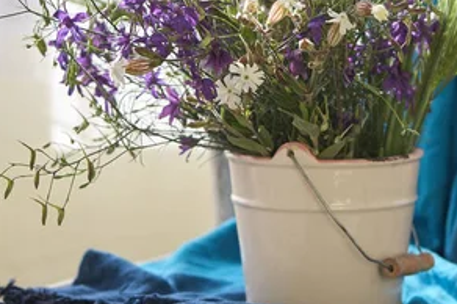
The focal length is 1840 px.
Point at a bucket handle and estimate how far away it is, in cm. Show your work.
Position in the image: (384, 265)
Edges: (288, 155), (417, 273)
Size in pixels = √((417 − 288)² + (273 − 155)²) = 175 px
Actual size ≈ 13.5 cm
Depth = focal length × actual size ÷ size in pixels = 1840 × 13.5 ÷ 175 = 141.9 cm
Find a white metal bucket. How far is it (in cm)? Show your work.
Position in the image: (312, 235)
Edges: (237, 218), (409, 238)
Size in pixels = √((409 − 237)² + (238 − 218)²) = 173 px
Actual size ≈ 13.4 cm
Depth = focal length × actual size ÷ size in pixels = 1840 × 13.4 ÷ 173 = 142.5 cm
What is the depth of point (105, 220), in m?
2.13
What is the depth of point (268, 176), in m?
1.41
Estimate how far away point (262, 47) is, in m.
1.36
